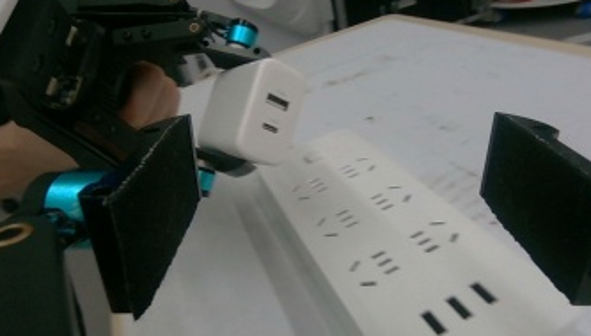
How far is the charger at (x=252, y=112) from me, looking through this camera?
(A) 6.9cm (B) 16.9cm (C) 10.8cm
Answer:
B
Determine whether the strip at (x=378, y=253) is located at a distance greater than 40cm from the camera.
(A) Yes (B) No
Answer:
B
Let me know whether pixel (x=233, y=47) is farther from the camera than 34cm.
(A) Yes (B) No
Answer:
B
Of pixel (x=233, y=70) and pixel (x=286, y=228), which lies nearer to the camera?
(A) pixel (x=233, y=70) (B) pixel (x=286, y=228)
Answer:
A
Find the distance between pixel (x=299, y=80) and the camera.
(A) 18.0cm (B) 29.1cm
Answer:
A
